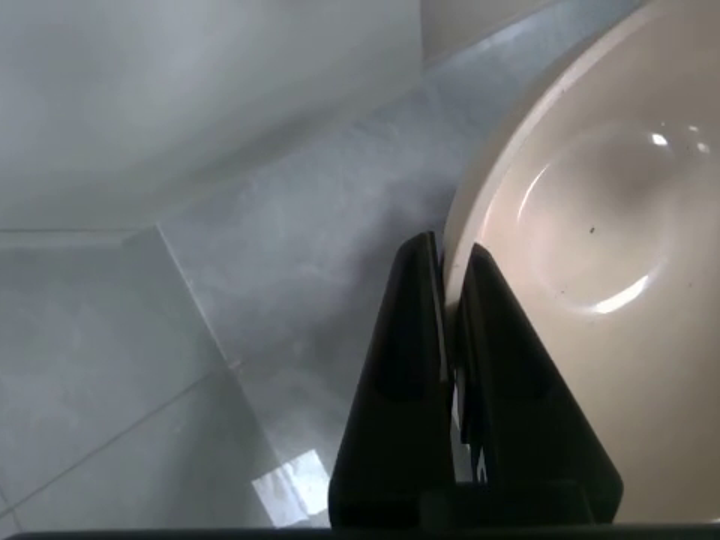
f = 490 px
Between the surface at <81, 314> and the surface at <98, 332>, how far is it?
Answer: 2.7 cm
Tell me how much more distant the surface at <81, 314> is than the surface at <11, 45>.
Answer: 33.1 cm
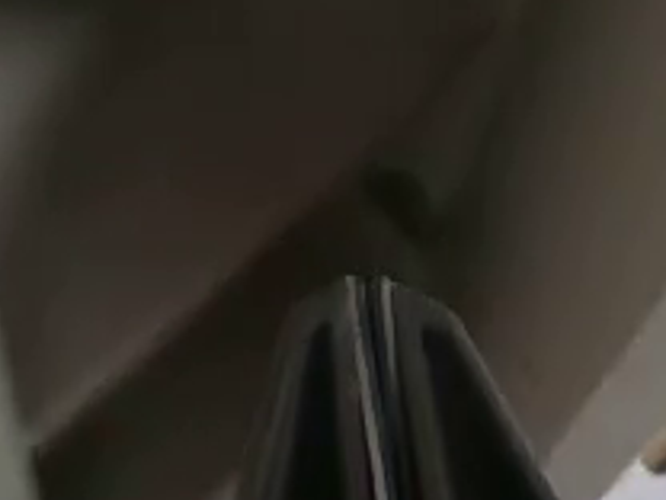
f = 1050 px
Between the surface at <126, 216> and the surface at <360, 225>, how far is it?
Answer: 30.0 cm
Tell me how much more distant the surface at <145, 20> is than the surface at <126, 216>.
Answer: 8.4 cm
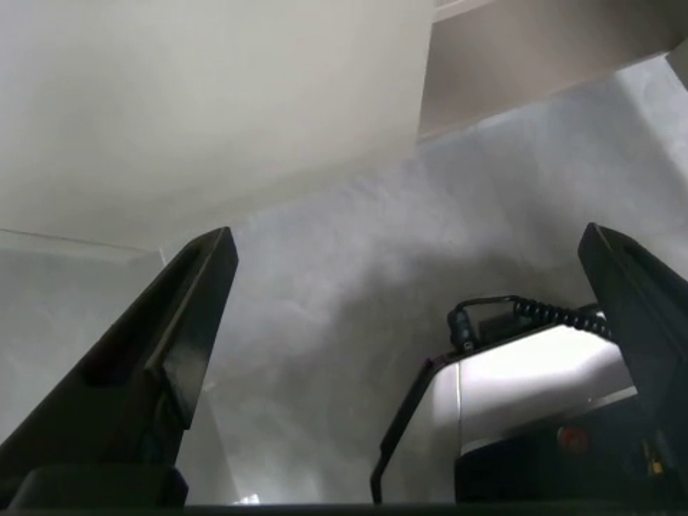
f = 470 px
Between the surface at <231, 465> and the surface at <568, 194>, how far is it?
Answer: 69.3 cm
Tell me how much more distant the surface at <308, 250> is than the surface at <437, 105>.
Answer: 14.8 cm
